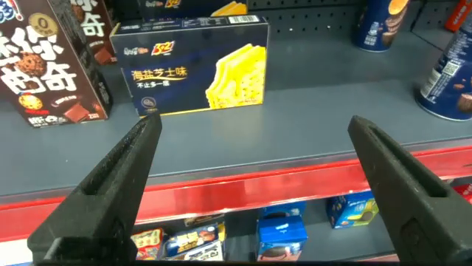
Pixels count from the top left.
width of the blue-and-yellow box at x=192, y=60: 3.8 in
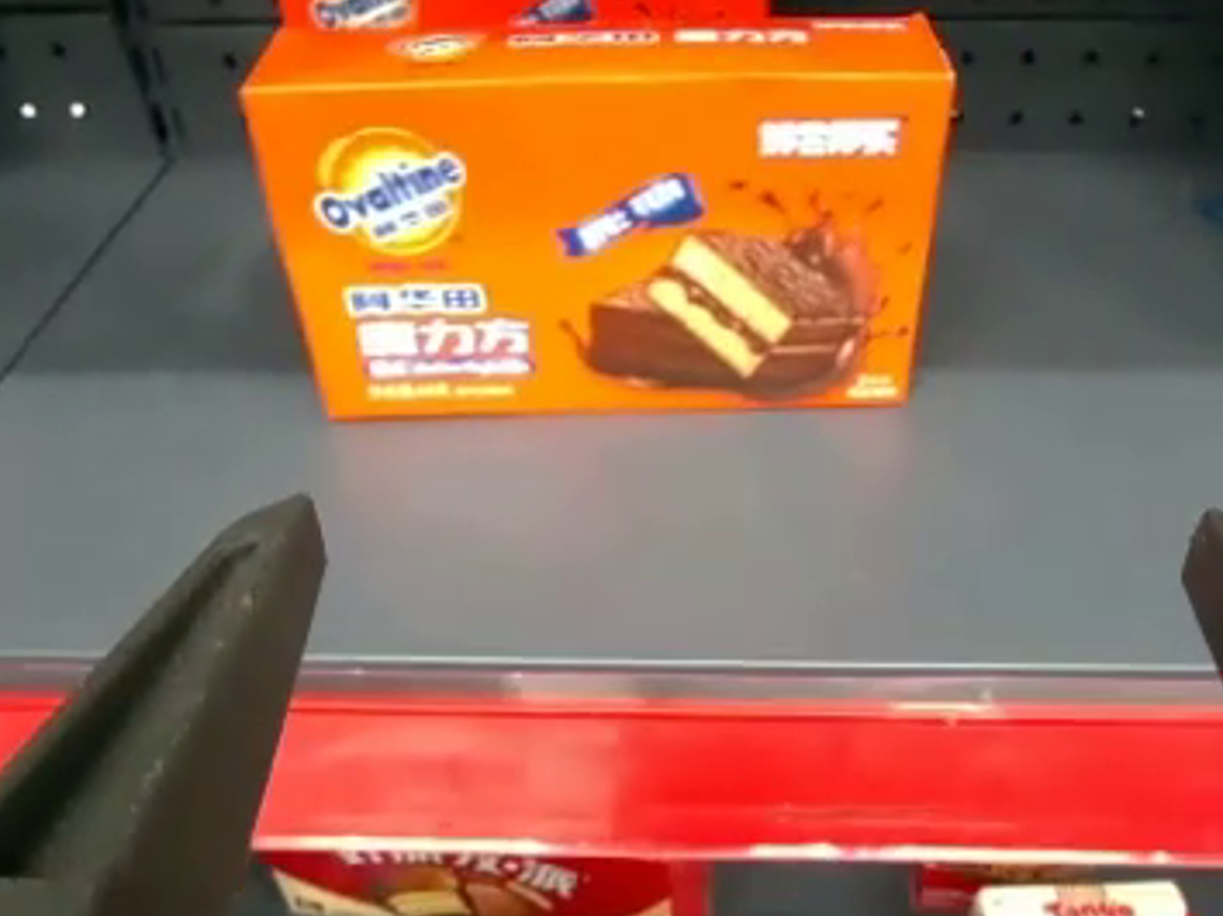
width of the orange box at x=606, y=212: 3.9 in
